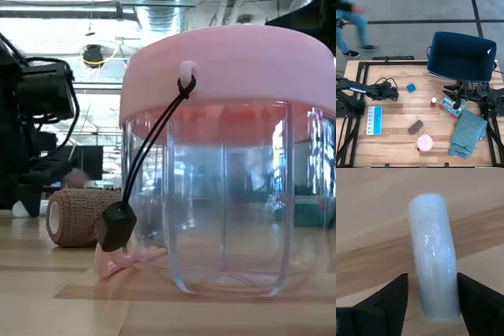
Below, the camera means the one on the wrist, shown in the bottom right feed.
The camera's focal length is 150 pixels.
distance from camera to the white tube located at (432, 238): 0.095 m
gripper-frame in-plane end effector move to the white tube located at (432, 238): left by 0.002 m and up by 0.032 m
